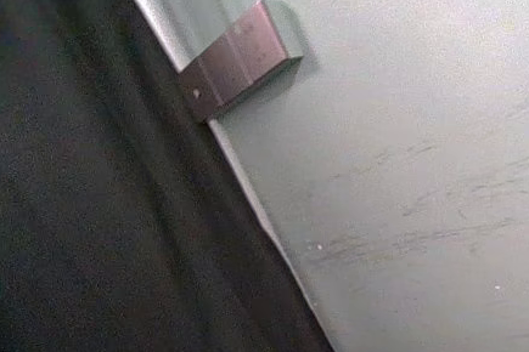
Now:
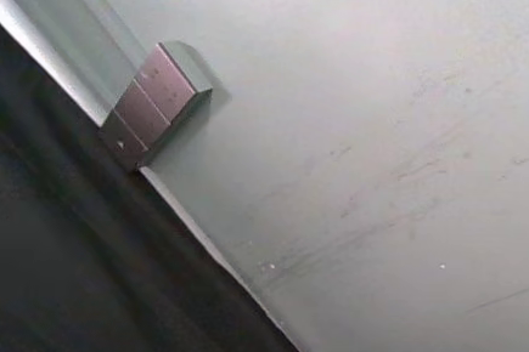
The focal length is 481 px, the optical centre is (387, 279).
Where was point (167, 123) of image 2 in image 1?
[249, 82]
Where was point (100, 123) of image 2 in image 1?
[180, 68]
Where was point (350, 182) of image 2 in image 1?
[423, 182]
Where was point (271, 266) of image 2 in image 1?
[319, 247]
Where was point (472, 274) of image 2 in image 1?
[526, 302]
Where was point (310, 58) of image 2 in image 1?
[413, 47]
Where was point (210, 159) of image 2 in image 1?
[283, 127]
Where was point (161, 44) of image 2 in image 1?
[263, 1]
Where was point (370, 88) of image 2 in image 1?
[469, 90]
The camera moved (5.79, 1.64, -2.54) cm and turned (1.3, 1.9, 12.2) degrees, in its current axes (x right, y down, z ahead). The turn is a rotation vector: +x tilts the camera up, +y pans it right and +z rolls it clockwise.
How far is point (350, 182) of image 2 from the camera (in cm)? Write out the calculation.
In image 1: (423, 182)
Lens distortion: small
Without the rotation = (423, 182) rotated by (-1.3, -1.9, -12.2) degrees = (387, 190)
Shift in x = 387 − 350 = 37 px
Pixels from centre = 387 − 387 = 0 px
Depth = (focal length × move right − pixels from centre × move ahead) ÷ shift = (481 × 5.79 − 0 × (-2.54)) ÷ 37 = (2784.99 − 0) ÷ 37 = 2784.99 ÷ 37 = 75.3 cm
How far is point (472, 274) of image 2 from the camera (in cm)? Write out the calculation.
In image 1: (526, 302)
Lens distortion: small
Without the rotation = (526, 302) rotated by (-1.3, -1.9, -12.2) degrees = (512, 285)
Shift in x = 512 − 472 = 40 px
Pixels from centre = 512 − 387 = 125 px
Depth = (focal length × move right − pixels from centre × move ahead) ÷ shift = (481 × 5.79 − 125 × (-2.54)) ÷ 40 = (2784.99 − (-317.5)) ÷ 40 = 3102.49 ÷ 40 = 77.6 cm
